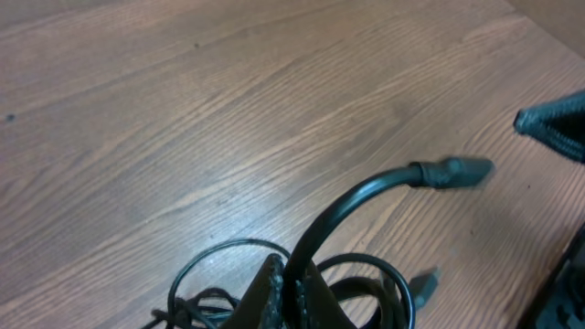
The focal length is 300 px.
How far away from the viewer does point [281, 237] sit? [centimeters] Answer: about 36 cm
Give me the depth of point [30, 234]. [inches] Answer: about 12 in
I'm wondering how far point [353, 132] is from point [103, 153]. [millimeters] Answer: about 341 mm
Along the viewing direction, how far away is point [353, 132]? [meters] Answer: about 0.46 m
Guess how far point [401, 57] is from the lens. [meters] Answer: about 0.56 m
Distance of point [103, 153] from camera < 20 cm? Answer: no
